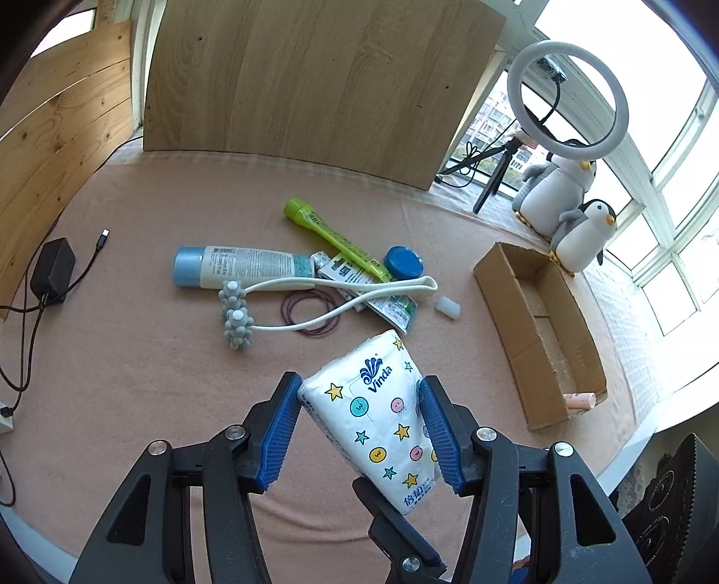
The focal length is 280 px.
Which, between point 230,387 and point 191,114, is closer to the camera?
point 230,387

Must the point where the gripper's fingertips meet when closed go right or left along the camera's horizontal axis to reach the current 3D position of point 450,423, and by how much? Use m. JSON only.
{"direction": "right", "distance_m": 0.029}

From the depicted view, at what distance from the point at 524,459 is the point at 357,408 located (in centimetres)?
6.3

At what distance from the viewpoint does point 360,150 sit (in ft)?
1.36

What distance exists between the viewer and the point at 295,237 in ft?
1.03

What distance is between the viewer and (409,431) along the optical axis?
10.3 cm

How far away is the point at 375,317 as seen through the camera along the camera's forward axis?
290 millimetres

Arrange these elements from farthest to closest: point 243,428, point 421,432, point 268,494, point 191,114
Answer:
point 191,114 → point 268,494 → point 421,432 → point 243,428

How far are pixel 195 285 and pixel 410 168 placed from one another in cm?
40.4

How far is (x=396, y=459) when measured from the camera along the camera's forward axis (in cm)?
9.7

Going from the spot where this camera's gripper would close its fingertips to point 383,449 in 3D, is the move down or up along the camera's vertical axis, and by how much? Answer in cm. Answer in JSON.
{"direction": "down", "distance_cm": 2.1}

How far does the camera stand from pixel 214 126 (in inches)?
13.07

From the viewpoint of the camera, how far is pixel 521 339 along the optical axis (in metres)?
0.30

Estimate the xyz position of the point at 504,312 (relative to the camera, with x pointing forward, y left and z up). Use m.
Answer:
(0.330, -0.189, -0.008)

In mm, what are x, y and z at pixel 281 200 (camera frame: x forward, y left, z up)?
(344, 107, 144)

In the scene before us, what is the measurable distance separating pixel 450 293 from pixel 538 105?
0.45 meters

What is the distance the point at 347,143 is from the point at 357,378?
0.42m

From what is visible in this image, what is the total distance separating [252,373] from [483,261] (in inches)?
12.99

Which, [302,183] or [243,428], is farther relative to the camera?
[302,183]

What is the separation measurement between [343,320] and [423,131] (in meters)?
0.36

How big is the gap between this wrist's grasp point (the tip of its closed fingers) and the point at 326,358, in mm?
121

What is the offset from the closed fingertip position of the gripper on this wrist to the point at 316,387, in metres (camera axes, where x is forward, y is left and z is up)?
(-0.033, 0.016, 0.005)

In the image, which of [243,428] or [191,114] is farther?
[191,114]

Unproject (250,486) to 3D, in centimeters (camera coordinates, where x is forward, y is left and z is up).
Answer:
(6.0, 3.0, -5.0)

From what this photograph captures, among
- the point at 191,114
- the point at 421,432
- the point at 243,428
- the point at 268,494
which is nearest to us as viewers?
the point at 243,428

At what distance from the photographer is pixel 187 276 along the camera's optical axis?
218mm

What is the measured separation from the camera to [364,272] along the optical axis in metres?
0.30
